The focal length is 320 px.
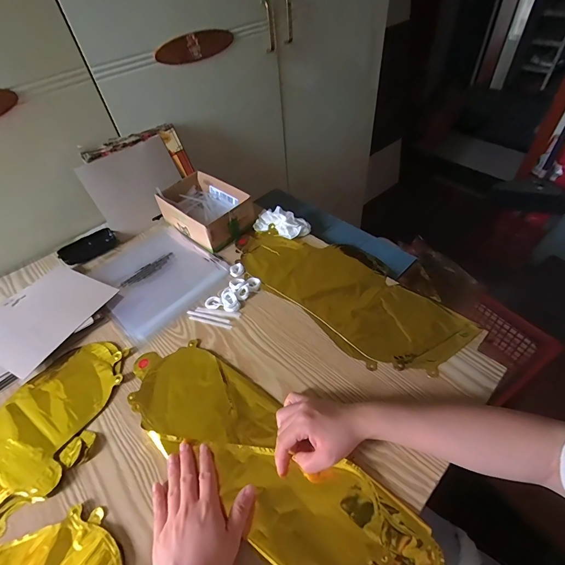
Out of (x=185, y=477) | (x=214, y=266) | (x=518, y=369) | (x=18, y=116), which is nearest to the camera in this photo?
(x=185, y=477)

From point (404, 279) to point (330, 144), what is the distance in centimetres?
70.5

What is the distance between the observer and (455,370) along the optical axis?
0.454 meters

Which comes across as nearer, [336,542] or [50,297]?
[336,542]

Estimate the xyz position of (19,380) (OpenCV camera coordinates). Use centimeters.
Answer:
(-40.5, 15.1, 49.2)

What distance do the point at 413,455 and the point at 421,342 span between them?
0.164m

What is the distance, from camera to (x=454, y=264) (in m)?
0.902

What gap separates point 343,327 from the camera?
0.514 meters

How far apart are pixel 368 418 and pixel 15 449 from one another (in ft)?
1.505

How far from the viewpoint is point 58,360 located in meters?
0.514

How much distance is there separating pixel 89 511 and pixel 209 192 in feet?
2.004

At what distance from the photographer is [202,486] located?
1.180 feet

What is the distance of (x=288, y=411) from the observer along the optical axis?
40.2 cm

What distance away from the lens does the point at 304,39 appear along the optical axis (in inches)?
34.04

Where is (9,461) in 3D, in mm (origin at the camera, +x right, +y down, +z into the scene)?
(-351, 231, 410)

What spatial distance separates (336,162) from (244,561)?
4.652 feet

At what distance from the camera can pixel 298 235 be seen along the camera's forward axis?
0.659 m

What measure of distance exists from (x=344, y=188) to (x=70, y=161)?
1.135 metres

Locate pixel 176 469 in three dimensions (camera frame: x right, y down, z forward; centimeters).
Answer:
(-12.8, 22.5, 38.4)

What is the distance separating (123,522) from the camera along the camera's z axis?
0.364 m

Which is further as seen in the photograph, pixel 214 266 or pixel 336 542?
pixel 214 266

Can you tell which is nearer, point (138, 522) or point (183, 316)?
point (138, 522)

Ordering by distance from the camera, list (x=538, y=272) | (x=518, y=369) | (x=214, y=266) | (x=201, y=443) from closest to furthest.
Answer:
(x=201, y=443)
(x=214, y=266)
(x=518, y=369)
(x=538, y=272)
